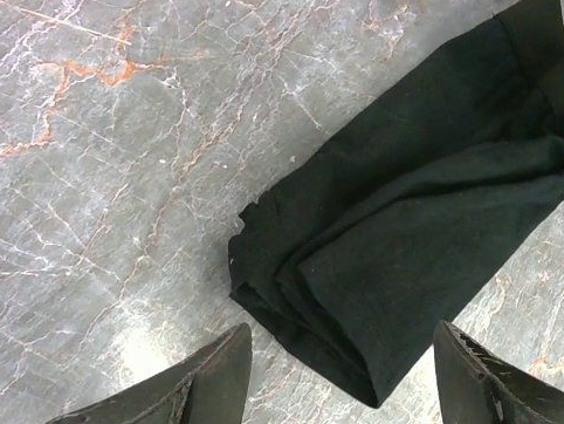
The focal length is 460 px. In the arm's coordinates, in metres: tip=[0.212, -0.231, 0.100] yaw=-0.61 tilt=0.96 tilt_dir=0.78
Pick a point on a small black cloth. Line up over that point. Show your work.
Small black cloth: pixel (376, 240)
Where the gripper would land: (304, 324)
Gap right in the image ≈ 0.037 m
Gap up in the image ≈ 0.042 m
Image right, in the arm's axes = (cos(yaw), sin(yaw)) = (cos(-0.61), sin(-0.61)) = (0.820, -0.573)
Image up, in the arm's axes = (-sin(yaw), cos(yaw)) = (0.573, 0.820)
Move = gap right × image right + gap up × image up = 0.037 × (0.820, -0.573) + 0.042 × (0.573, 0.820) = (0.054, 0.013) m
New position = tip + move = (0.212, -0.231) + (0.054, 0.013) = (0.266, -0.218) m
Distance to move = √(0.054² + 0.013²) = 0.056 m
Lined up before moving (within 0.02 m)? 0.056 ≥ 0.02, so no
